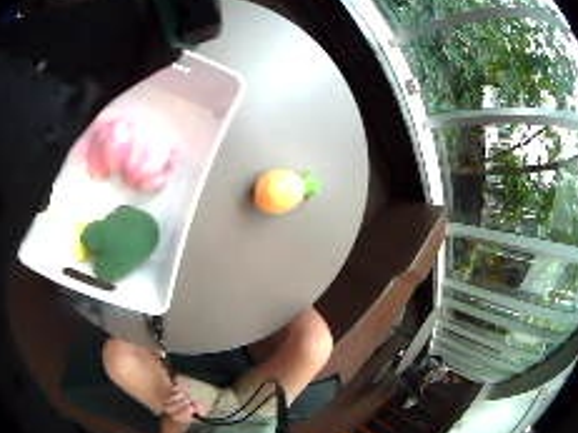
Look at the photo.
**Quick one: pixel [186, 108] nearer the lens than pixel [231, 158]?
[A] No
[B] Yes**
B

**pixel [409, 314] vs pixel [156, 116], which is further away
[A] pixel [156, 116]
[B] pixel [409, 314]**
B

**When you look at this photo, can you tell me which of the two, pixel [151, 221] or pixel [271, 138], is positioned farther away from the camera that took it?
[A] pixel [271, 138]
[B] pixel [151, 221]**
A

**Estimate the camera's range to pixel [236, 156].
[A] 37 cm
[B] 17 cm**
A

